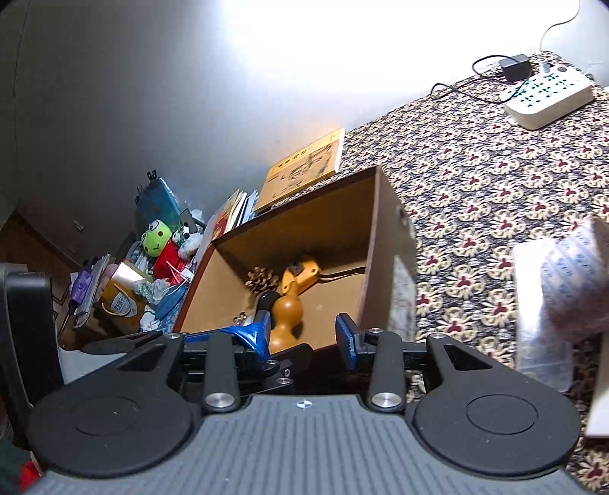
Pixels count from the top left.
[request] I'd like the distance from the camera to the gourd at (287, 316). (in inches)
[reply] 13.9 in
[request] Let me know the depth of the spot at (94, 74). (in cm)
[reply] 61.1 cm
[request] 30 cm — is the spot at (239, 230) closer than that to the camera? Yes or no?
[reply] no
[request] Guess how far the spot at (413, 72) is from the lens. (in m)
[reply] 0.508 m
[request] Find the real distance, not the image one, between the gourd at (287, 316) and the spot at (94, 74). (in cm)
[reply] 98.5 cm
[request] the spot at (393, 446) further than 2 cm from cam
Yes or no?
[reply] yes
